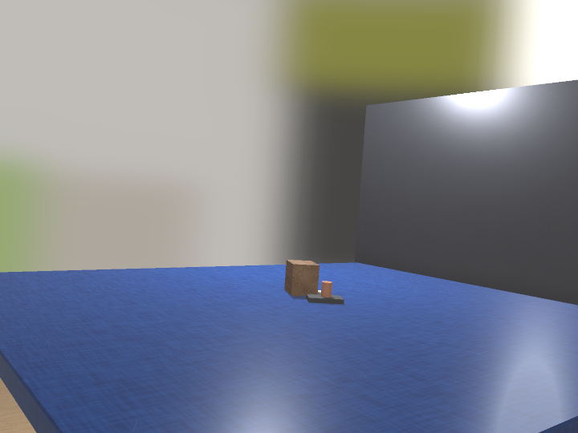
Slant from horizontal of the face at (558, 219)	90°
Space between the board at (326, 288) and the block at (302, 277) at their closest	3 centimeters
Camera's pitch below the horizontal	2°
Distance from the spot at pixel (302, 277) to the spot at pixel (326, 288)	7 centimeters
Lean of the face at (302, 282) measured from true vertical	0°
